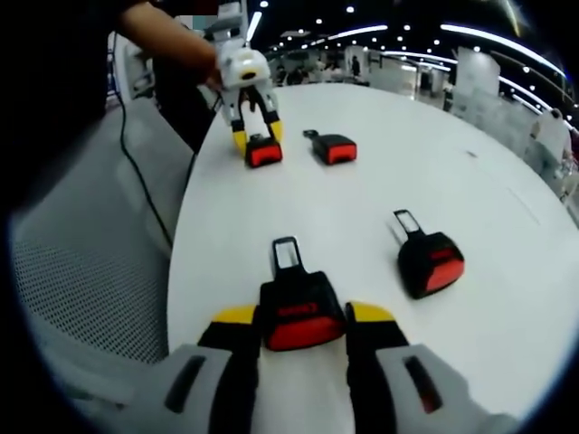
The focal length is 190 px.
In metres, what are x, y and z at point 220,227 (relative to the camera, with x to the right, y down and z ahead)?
(-0.081, 0.007, 0.195)

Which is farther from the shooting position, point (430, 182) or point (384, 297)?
point (430, 182)

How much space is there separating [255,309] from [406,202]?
199 millimetres

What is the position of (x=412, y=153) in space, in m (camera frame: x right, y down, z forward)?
(0.221, -0.127, 0.292)

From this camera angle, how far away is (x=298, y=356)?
0.103m

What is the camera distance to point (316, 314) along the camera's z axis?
3.91 inches

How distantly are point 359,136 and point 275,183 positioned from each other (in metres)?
0.229

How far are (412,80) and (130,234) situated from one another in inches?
235.19

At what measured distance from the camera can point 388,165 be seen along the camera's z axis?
25.9 cm

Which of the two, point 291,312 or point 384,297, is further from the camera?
point 384,297

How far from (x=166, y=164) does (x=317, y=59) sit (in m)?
5.883

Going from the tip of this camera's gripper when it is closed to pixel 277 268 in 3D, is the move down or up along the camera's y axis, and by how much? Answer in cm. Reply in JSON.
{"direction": "up", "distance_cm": 2.5}

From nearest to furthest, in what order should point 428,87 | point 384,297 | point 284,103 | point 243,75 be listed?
point 384,297 < point 243,75 < point 284,103 < point 428,87

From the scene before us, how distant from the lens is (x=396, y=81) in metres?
3.532

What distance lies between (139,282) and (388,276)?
224mm

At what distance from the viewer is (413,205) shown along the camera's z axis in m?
0.194

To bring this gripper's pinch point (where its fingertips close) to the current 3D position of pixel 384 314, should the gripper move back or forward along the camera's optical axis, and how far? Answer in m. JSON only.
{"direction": "back", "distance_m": 0.041}

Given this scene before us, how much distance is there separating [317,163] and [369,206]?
114mm

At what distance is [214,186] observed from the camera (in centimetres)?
25.6

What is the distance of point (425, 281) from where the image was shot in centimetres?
10.7

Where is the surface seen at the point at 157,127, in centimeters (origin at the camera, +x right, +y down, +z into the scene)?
(-27.0, -18.6, 27.0)

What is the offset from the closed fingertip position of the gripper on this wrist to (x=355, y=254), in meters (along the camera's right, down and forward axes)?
(0.048, -0.033, 0.033)

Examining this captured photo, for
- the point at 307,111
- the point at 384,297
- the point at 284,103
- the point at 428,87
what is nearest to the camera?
the point at 384,297

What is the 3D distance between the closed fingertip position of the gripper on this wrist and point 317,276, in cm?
2.7

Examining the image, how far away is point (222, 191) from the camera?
24.6 centimetres

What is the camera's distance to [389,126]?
40.5 centimetres

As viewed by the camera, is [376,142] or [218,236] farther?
[376,142]
